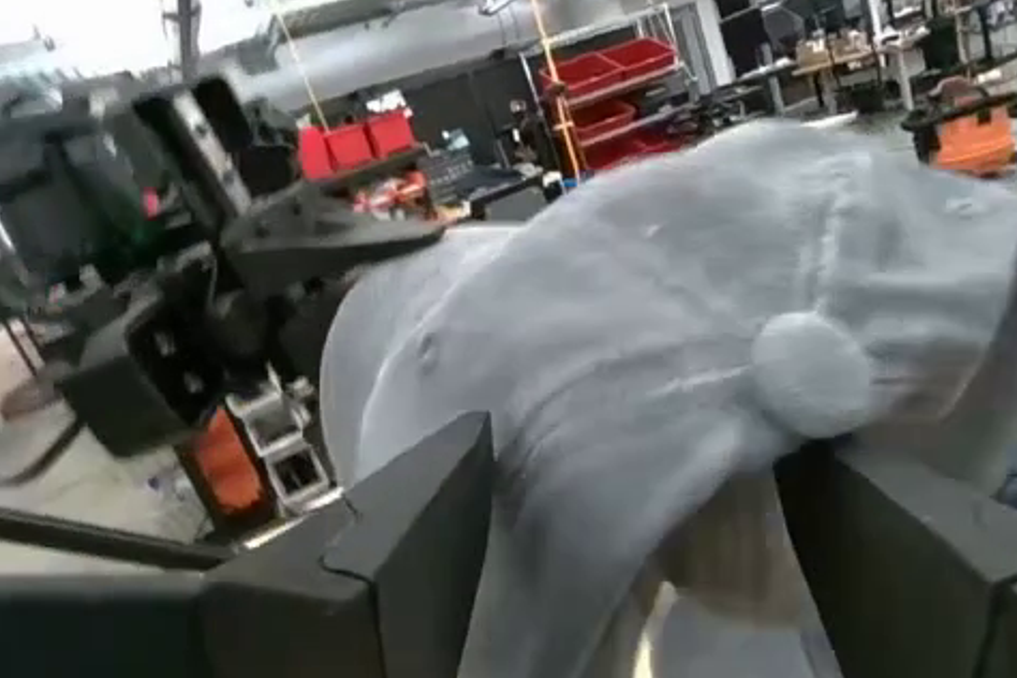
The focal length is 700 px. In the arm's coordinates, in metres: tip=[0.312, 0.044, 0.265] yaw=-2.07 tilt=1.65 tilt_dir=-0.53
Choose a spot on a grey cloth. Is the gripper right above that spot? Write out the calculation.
Grey cloth: pixel (777, 292)
Spot straight below the gripper: (630, 437)
Gap right in the image ~ 0.028 m
Gap up in the image ~ 0.001 m
Image right, in the arm's axes = (cos(yaw), sin(yaw)) = (cos(-2.07), sin(-2.07)) = (-0.479, -0.878)
Image up, in the arm's axes = (-sin(yaw), cos(yaw)) = (0.878, -0.479)
Move = gap right * image right + gap up * image up = 0.028 * (-0.479, -0.878) + 0.001 * (0.878, -0.479) = (-0.013, -0.025) m
New position = tip + move = (0.312, 0.044) + (-0.013, -0.025) = (0.299, 0.019) m
Length of the move = sqrt((-0.013)**2 + (-0.025)**2) = 0.028 m
Lined up (within 0.02 m)? 0.028 >= 0.02, so no
